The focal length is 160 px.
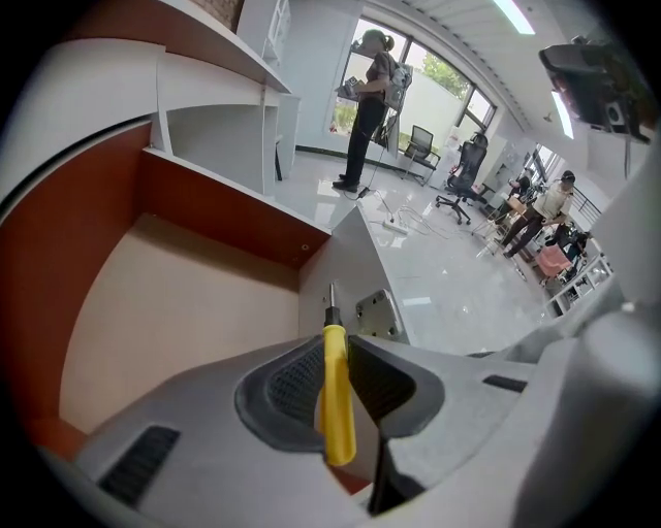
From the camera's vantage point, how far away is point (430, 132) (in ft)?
6.961

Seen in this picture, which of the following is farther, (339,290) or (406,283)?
(406,283)

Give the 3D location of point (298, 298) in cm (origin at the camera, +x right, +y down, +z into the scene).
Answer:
(-5.2, 5.8, 23.7)

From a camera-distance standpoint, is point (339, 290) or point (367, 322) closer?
point (367, 322)

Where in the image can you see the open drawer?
[181, 310]

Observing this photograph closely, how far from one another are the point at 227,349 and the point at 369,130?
1.720 meters

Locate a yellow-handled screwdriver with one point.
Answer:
(336, 397)

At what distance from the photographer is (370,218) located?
1.247 meters

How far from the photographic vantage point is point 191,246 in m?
0.159

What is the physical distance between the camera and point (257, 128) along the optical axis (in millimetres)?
443

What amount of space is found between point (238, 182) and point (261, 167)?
12.8cm

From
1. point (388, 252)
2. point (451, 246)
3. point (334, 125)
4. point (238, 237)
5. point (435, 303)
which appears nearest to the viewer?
point (238, 237)

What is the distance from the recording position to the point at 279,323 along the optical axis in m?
0.196

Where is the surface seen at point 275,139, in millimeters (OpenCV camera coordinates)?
(-321, -692, 714)

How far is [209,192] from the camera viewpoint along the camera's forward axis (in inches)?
5.51

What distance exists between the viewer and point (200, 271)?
0.157m

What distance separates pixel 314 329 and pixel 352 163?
5.327 ft

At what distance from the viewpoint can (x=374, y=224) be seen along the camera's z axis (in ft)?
3.958

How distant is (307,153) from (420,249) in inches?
87.03
